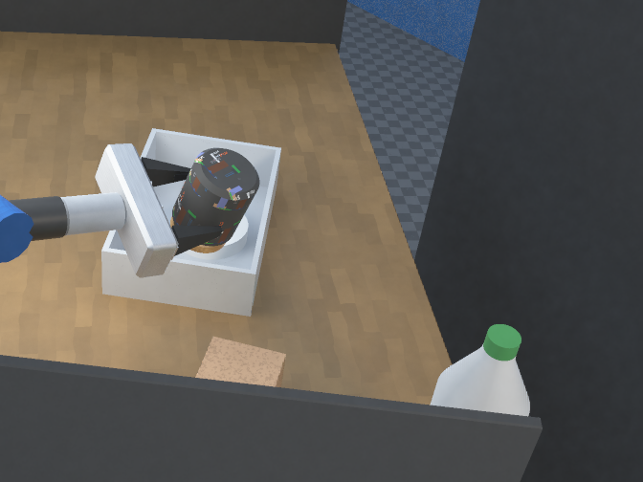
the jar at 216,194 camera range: 102 cm
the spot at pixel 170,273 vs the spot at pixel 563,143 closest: the spot at pixel 170,273
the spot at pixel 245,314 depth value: 125 cm
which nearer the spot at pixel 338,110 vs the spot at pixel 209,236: the spot at pixel 209,236
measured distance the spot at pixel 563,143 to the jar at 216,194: 75 cm
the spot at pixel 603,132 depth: 143 cm
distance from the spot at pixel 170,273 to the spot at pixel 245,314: 11 cm
